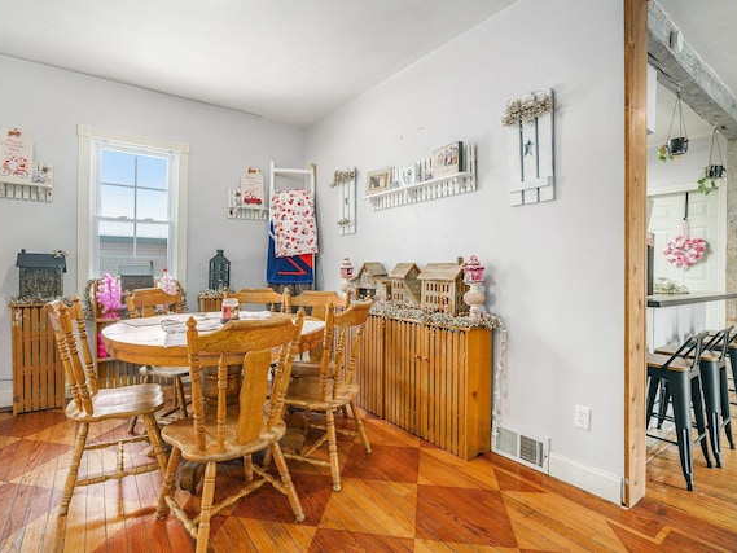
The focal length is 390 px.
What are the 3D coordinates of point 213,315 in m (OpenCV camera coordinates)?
(-1.07, 0.27, 2.66)

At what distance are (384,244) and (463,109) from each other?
1.26 m

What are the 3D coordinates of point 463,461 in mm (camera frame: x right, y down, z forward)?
(570, 1124, 2405)

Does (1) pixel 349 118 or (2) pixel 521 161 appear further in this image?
(1) pixel 349 118

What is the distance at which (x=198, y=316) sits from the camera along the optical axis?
262 centimetres

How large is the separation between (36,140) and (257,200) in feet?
6.24

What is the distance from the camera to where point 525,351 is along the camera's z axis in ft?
7.98

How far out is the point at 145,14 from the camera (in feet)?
8.29

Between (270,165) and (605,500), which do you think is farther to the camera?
(270,165)

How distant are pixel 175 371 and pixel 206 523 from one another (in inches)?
52.3

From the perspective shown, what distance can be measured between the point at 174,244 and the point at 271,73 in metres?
1.86

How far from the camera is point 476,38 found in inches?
106

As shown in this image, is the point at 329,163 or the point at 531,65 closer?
the point at 531,65

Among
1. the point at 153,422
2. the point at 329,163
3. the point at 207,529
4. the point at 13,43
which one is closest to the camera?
the point at 207,529

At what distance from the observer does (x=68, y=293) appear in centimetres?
327

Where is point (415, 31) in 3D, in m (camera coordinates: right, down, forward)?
(0.32, -1.72, 2.77)

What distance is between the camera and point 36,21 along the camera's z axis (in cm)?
260

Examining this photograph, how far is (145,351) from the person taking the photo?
165 centimetres

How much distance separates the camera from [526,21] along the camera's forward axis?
2.41 metres

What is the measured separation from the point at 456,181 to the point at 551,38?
3.17 feet

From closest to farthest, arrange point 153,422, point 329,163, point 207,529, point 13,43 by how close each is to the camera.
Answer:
1. point 207,529
2. point 153,422
3. point 13,43
4. point 329,163

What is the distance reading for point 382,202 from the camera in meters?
3.52

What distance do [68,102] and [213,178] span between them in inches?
51.4
